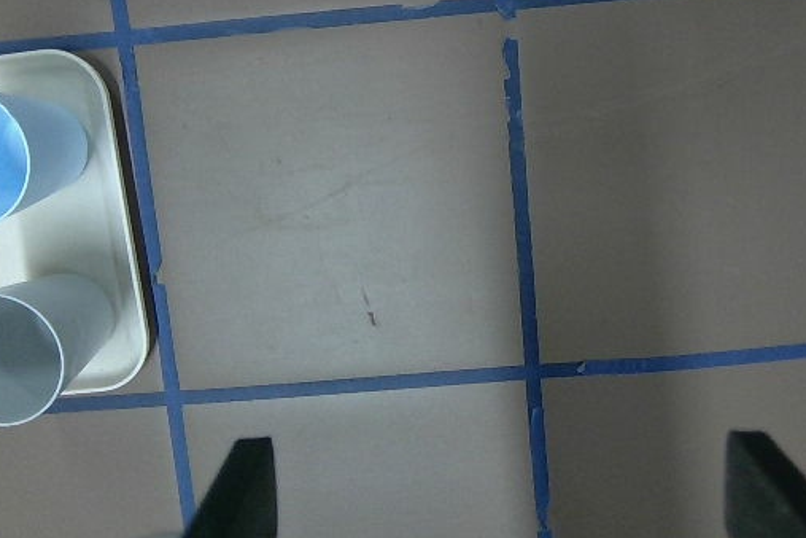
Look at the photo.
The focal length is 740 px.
> how much to nudge the hand left or right for the grey cup @ column 13, row 352
left: 284 mm
> What forward distance along the gripper's pointing direction separates the fingertips from the grey cup @ column 13, row 352?
around 302 mm
